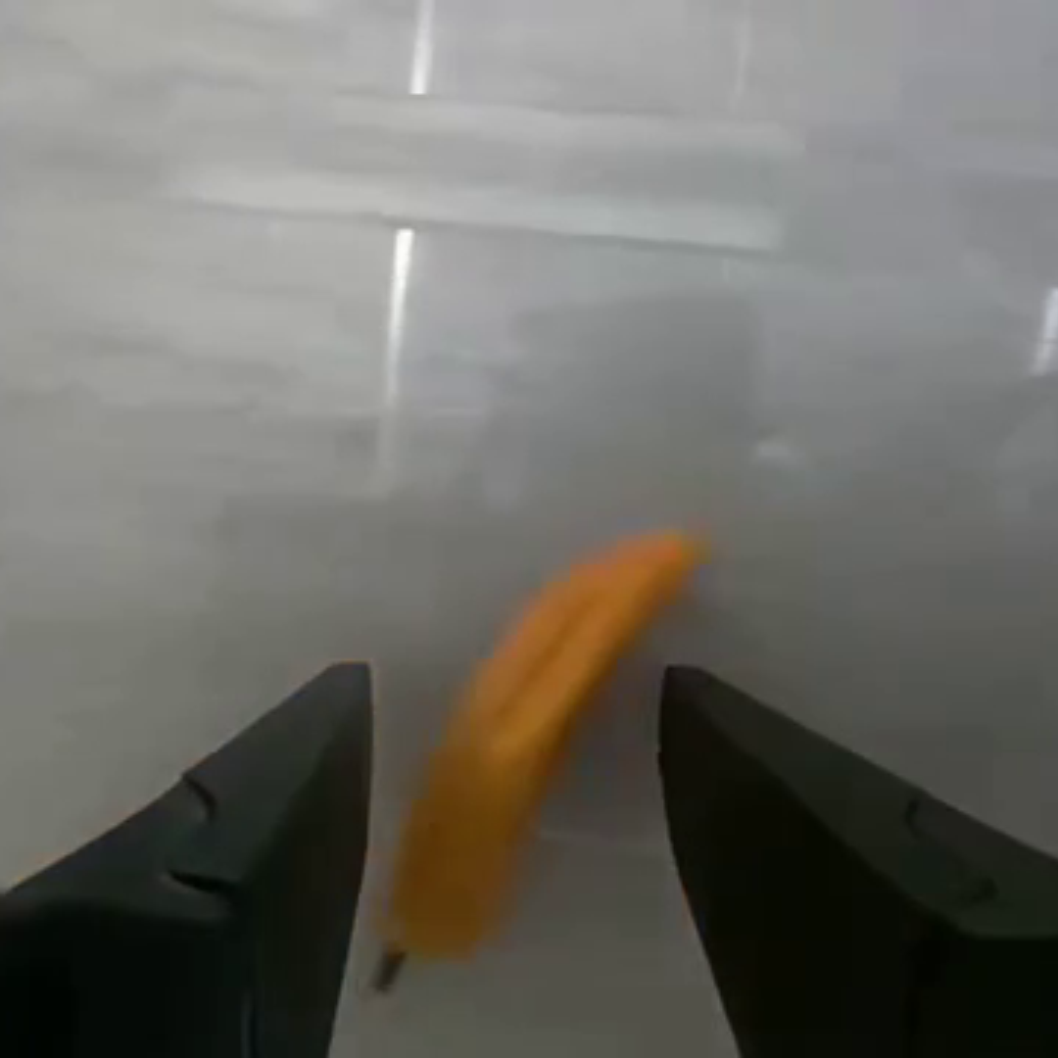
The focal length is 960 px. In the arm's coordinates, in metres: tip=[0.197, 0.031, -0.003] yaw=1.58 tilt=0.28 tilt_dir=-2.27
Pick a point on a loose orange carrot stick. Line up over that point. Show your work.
Loose orange carrot stick: pixel (533, 739)
Going straight down, the gripper lands at: (524, 691)
Offset right in the picture ≈ 0.001 m
Offset up in the picture ≈ -0.005 m
Picture right, in the arm's axes = (cos(yaw), sin(yaw)) = (cos(1.58), sin(1.58)) = (-0.009, 1.000)
Picture up, in the arm's axes = (-sin(yaw), cos(yaw)) = (-1.000, -0.009)
Move = offset right * picture right + offset up * picture up = 0.001 * (-0.009, 1.000) + (-0.005) * (-1.000, -0.009) = (0.005, 0.001) m
Target = tip + move = (0.197, 0.031) + (0.005, 0.001) = (0.202, 0.032) m
Length of the move = sqrt(0.005^2 + 0.001^2) = 0.005 m
Lined up before the move (within 0.02 m)? 0.005 < 0.02, so yes
